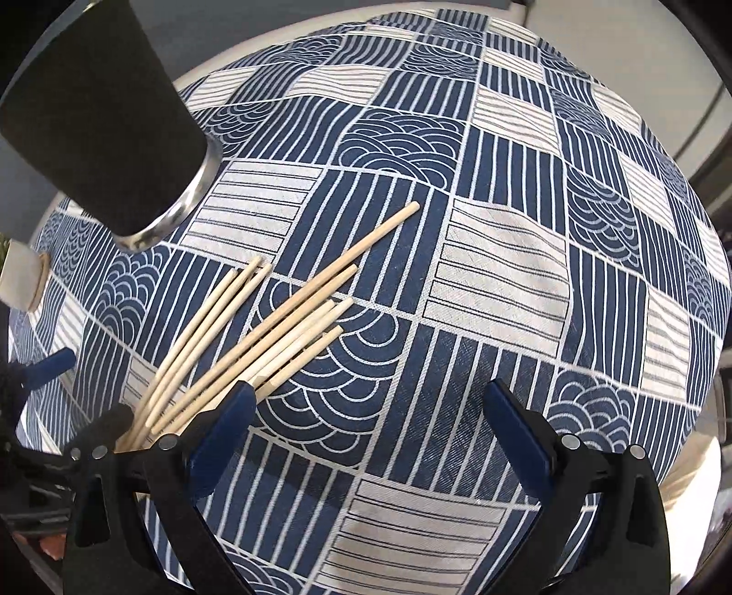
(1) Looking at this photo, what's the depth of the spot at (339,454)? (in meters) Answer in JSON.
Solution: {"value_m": 0.109}
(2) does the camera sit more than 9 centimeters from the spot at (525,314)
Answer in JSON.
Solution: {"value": true}
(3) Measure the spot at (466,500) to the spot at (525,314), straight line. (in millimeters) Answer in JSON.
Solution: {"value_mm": 91}
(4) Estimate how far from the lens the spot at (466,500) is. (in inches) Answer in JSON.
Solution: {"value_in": 3.9}
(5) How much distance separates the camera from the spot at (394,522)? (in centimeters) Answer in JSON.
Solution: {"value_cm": 9.8}
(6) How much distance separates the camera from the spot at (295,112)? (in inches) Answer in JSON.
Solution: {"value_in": 6.9}
